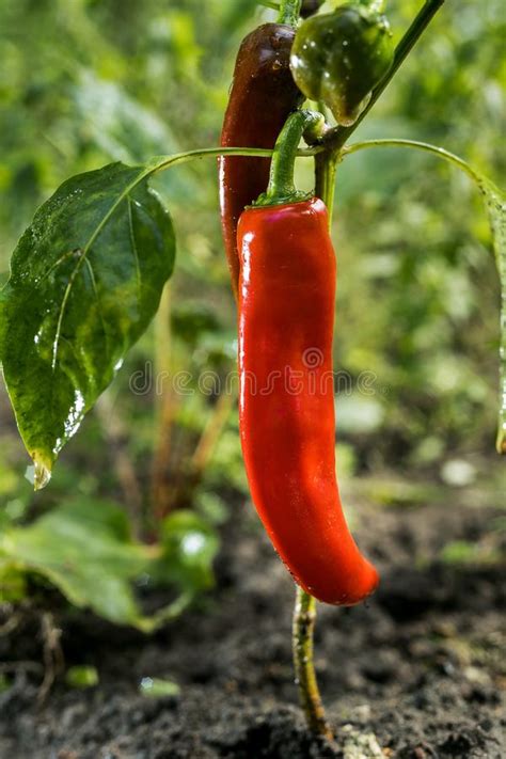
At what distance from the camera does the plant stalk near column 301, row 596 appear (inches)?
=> 12.4 in.
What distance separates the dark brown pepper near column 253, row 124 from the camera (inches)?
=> It's about 11.8 in away.
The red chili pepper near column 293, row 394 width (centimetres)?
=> Around 2.5 cm, I'd say.
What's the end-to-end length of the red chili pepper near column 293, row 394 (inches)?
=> Roughly 5.2 in.
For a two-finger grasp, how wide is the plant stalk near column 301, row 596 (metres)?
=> 0.006 m
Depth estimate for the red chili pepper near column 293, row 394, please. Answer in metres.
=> That's 0.293 m.
